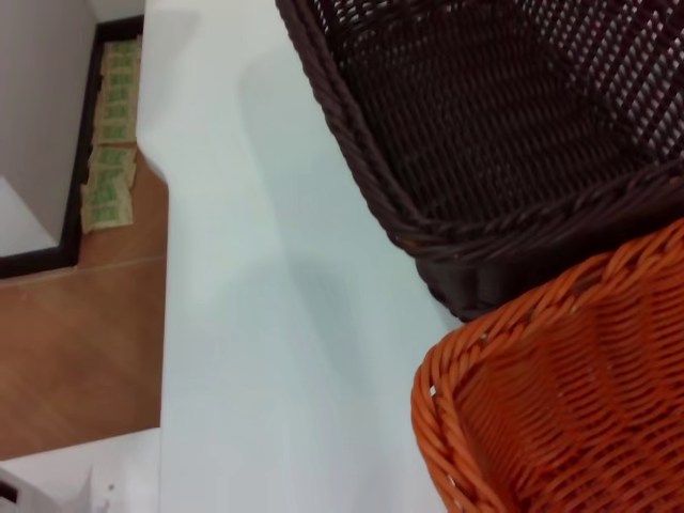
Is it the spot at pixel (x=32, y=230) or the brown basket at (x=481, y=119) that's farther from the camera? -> spot at pixel (x=32, y=230)
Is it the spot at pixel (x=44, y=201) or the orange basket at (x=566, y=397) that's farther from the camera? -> spot at pixel (x=44, y=201)
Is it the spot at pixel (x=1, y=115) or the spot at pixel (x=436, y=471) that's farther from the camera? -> spot at pixel (x=1, y=115)
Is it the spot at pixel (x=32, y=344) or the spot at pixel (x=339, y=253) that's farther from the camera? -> spot at pixel (x=32, y=344)
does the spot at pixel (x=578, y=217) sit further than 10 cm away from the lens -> yes
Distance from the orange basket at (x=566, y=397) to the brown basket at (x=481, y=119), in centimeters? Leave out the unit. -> 19.2
